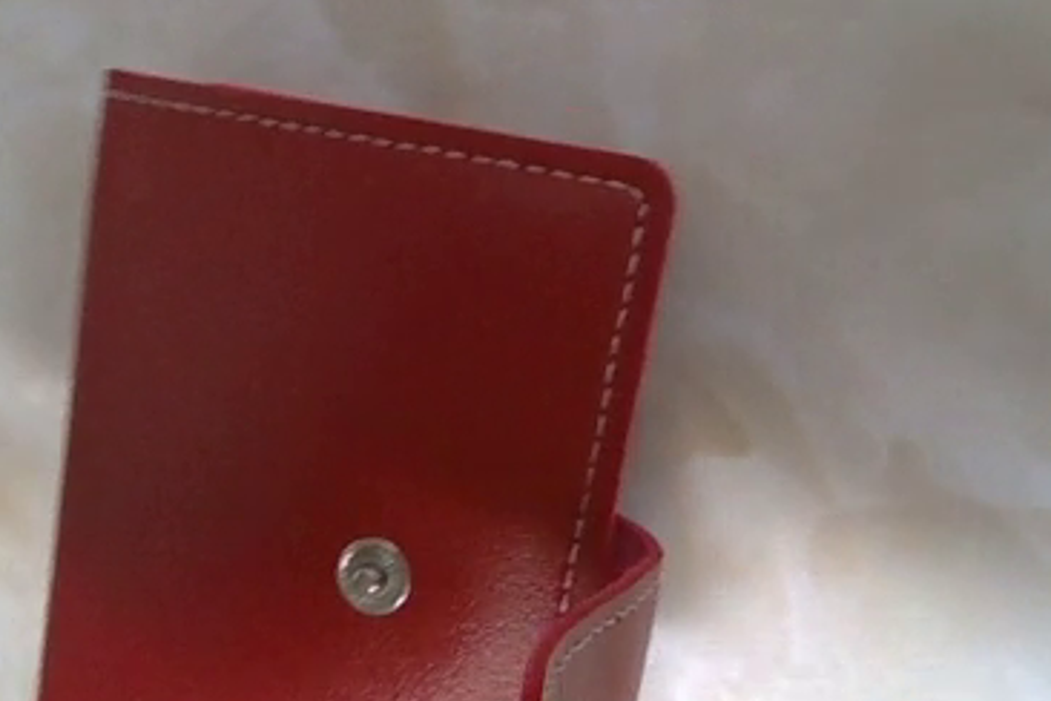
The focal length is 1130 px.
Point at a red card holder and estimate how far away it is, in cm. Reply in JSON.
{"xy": [363, 326], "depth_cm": 12.9}
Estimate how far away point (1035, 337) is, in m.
0.12
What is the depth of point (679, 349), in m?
0.14
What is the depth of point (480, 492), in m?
0.13
